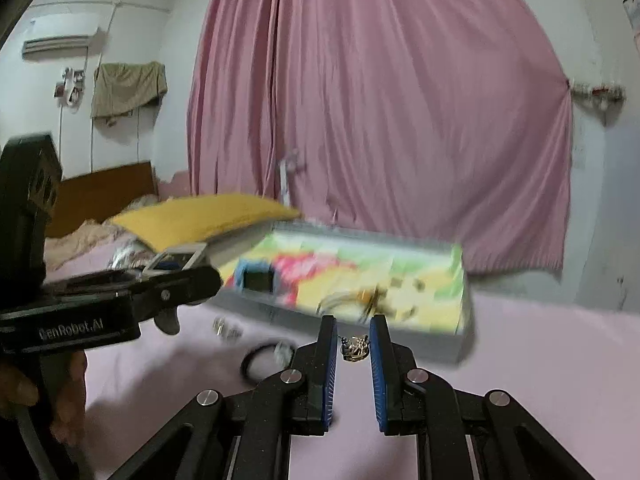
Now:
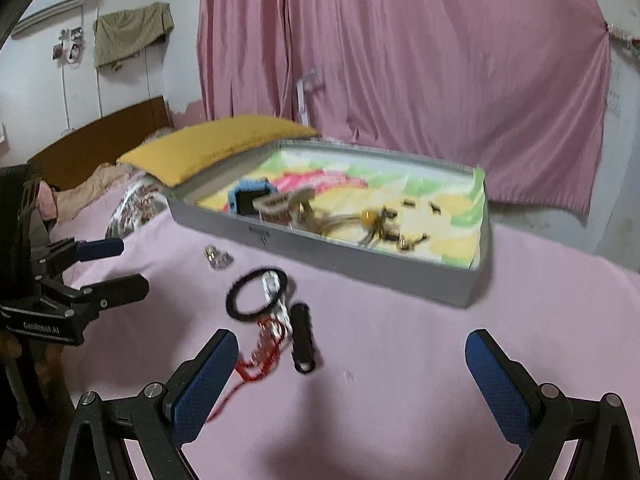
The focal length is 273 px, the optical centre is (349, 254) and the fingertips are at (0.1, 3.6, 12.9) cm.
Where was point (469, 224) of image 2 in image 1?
[451, 296]
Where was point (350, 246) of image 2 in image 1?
[350, 322]
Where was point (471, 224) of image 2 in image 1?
[453, 296]
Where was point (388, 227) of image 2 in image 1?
[382, 303]
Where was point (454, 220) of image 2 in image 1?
[437, 294]
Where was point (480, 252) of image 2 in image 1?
[463, 319]
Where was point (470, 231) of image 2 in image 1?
[452, 302]
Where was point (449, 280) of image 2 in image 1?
[440, 344]
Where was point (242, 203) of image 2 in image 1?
[248, 282]
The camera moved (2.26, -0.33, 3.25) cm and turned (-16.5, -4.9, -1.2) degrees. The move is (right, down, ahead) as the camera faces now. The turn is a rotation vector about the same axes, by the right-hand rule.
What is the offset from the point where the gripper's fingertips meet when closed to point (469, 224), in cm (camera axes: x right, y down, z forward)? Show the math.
Same point in image 1: (451, 296)
Lens distortion: small
With the camera's turn undone = (451, 296) rotated by (16.5, 4.9, 1.2) degrees = (478, 219)
Shift in x = 478 - 469 = 9 px, too small to triangulate
Depth: about 27.5 cm
Right of the camera: about 13.1 cm
Down from the camera: about -3.3 cm
From the fingertips = (right, down, depth) - fingertips = (13.1, -3.3, 27.5) - (0.1, 3.6, 12.9) = (13.0, -6.9, 14.6) cm
Between the fingers? no
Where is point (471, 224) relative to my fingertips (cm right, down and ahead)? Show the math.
Same point in image 1: (453, 296)
Lens distortion: small
With the camera's turn undone = (453, 296) rotated by (16.5, 4.9, 1.2) degrees = (480, 219)
Shift in x = 480 - 471 = 9 px, too small to triangulate
Depth: about 27.1 cm
Right of the camera: about 13.2 cm
Down from the camera: about -3.2 cm
From the fingertips = (right, down, depth) - fingertips = (13.2, -3.2, 27.1) - (0.1, 3.6, 12.9) = (13.1, -6.8, 14.2) cm
Between the fingers? no
